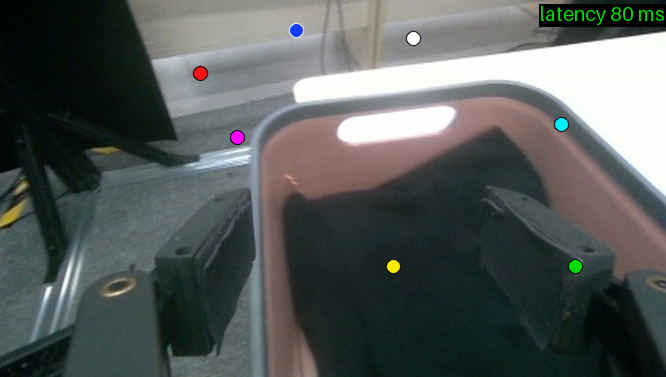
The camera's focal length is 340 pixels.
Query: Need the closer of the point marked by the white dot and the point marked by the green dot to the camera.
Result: It's the point marked by the green dot.
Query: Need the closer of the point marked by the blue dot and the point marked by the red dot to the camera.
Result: The point marked by the blue dot is closest.
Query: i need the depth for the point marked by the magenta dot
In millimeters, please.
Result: Around 1333 millimetres.
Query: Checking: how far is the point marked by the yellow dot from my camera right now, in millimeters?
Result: 216 millimetres.
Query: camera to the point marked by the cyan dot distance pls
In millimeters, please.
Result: I'd say 210 millimetres.
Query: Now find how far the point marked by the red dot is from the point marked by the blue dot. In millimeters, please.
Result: I get 593 millimetres.
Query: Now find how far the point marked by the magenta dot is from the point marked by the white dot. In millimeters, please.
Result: I get 1132 millimetres.
